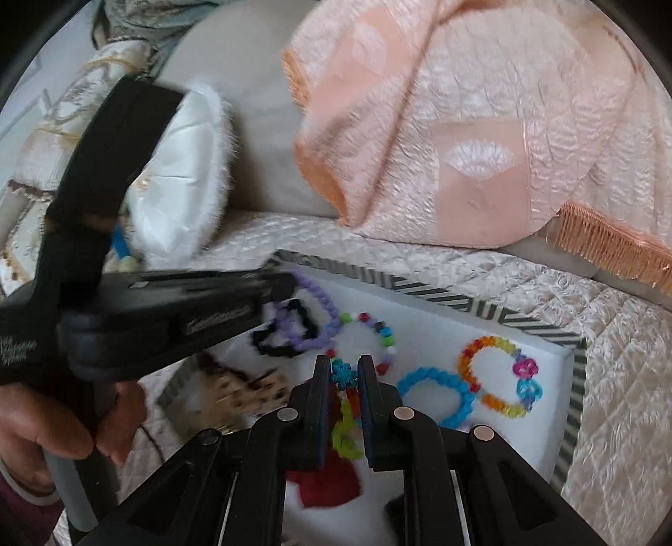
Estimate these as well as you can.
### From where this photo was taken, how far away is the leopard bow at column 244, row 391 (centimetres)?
16.0

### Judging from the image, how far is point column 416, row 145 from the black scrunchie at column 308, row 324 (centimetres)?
22.0

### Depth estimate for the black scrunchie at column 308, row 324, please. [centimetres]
25.1

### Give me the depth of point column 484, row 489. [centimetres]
4.2

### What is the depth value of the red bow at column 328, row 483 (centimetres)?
14.9

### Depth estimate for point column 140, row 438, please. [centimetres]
21.2

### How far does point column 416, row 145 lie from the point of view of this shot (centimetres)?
23.3

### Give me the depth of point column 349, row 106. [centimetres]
21.7

